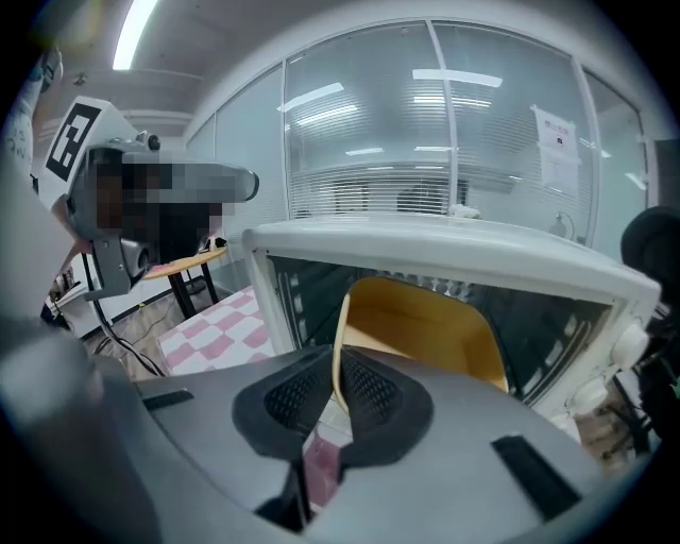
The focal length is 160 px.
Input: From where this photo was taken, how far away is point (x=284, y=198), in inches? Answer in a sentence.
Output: Point (x=284, y=198) has a depth from the camera of 43.9 in.
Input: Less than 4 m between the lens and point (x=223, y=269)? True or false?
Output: True.
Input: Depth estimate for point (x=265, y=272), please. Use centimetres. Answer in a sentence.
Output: Along the camera's viewing axis, point (x=265, y=272) is 15.9 cm out.
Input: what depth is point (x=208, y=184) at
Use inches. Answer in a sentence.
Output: Along the camera's viewing axis, point (x=208, y=184) is 3.3 in out.
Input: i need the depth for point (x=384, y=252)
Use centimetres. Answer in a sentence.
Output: The camera sees point (x=384, y=252) at a depth of 9.7 cm.
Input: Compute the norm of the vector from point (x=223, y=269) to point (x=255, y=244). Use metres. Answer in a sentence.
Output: The distance of point (x=223, y=269) from point (x=255, y=244) is about 2.341 m.
